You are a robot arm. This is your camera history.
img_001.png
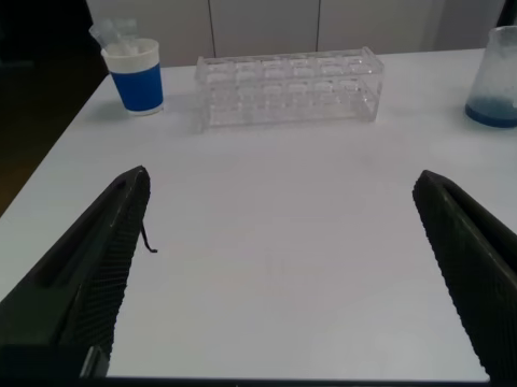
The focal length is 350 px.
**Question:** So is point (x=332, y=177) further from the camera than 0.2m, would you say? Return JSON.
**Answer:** {"estimate": true}

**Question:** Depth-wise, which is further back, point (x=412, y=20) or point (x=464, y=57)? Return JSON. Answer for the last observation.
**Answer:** {"estimate": "point (x=412, y=20)"}

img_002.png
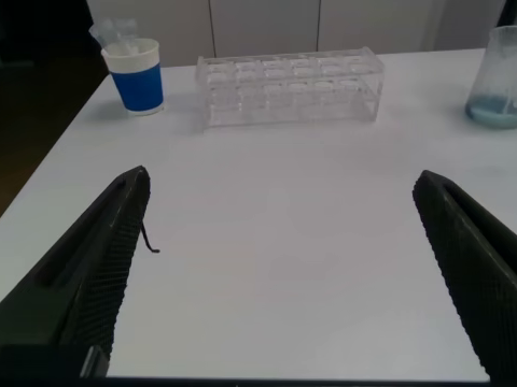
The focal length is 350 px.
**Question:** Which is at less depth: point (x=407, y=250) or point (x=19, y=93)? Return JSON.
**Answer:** {"estimate": "point (x=407, y=250)"}

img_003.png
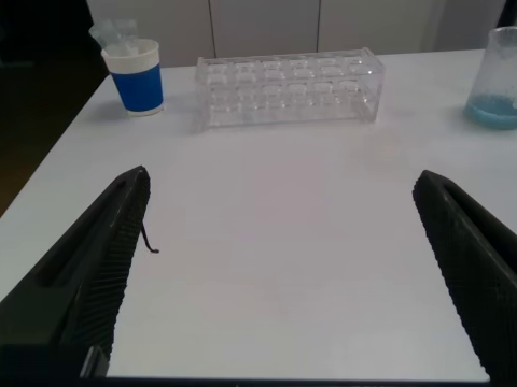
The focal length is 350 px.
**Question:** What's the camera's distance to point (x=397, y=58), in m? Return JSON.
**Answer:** {"estimate_m": 0.637}

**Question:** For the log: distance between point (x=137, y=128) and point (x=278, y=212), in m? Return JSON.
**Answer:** {"estimate_m": 0.257}

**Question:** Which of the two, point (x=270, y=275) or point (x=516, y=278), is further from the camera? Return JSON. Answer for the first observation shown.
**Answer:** {"estimate": "point (x=270, y=275)"}

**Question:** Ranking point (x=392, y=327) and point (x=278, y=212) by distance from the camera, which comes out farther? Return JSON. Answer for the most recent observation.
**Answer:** {"estimate": "point (x=278, y=212)"}

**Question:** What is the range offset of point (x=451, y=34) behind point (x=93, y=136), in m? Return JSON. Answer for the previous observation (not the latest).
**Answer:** {"estimate_m": 0.783}

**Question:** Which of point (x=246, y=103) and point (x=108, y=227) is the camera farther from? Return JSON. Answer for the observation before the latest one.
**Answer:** {"estimate": "point (x=246, y=103)"}

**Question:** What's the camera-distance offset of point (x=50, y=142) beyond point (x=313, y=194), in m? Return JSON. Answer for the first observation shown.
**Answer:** {"estimate_m": 1.534}

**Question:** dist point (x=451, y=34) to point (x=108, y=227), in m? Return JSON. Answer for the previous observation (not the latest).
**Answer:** {"estimate_m": 1.493}

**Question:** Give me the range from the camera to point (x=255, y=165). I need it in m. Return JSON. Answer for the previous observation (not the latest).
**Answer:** {"estimate_m": 0.408}

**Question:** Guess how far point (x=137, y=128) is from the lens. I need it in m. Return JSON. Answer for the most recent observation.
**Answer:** {"estimate_m": 0.483}

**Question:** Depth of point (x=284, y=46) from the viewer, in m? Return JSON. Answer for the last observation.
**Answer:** {"estimate_m": 1.336}

